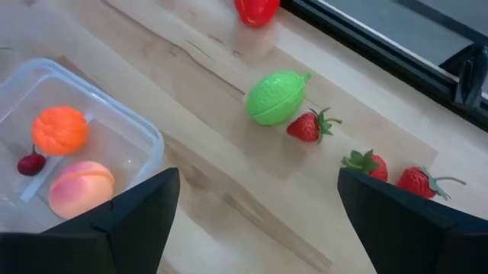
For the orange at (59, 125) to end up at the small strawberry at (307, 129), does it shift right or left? right
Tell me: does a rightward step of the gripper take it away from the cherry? yes
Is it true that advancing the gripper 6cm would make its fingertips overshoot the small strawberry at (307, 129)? no
